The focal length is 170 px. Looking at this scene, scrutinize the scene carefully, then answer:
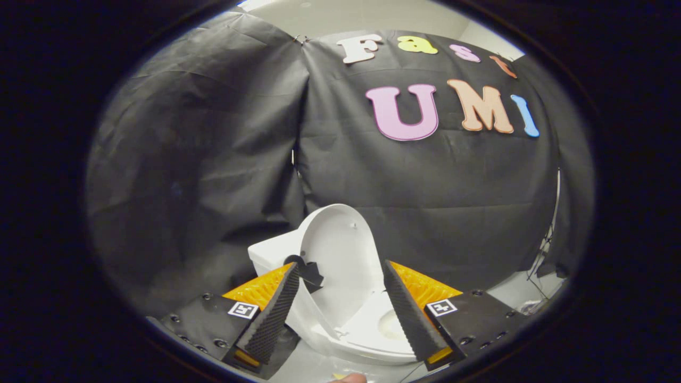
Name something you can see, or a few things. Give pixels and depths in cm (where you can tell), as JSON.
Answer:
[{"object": "toilet lid", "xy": [340, 260], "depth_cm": 48.8}, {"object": "seat", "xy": [372, 330]}]

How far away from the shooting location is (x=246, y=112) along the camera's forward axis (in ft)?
1.612

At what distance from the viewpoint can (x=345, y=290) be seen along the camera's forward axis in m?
0.468

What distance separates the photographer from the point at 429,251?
2.244 ft

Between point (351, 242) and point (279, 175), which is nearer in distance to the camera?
point (351, 242)

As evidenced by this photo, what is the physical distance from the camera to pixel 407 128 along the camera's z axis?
623 millimetres

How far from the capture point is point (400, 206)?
27.55 inches

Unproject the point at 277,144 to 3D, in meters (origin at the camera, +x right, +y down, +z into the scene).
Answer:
(-0.270, -0.247, 0.634)

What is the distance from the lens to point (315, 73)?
660mm

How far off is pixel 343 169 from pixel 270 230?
413 mm

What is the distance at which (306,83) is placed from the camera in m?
0.667

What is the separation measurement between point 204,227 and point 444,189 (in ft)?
2.817

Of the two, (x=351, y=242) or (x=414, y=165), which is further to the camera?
(x=414, y=165)

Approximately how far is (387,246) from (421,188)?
1.077 feet

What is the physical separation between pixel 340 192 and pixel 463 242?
620 millimetres

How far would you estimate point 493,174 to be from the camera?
537mm

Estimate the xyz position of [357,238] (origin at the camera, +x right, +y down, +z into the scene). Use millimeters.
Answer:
(41, 151, 557)

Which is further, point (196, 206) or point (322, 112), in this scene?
point (322, 112)
